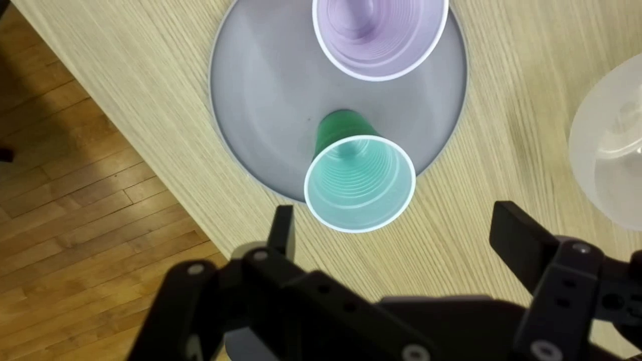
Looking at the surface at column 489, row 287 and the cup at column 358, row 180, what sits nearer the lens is the cup at column 358, row 180.
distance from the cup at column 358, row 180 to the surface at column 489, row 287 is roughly 28.7 cm
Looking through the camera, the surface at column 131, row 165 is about 122.3 cm away.
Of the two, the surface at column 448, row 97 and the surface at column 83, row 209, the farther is the surface at column 83, row 209.
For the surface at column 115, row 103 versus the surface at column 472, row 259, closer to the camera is the surface at column 115, row 103.
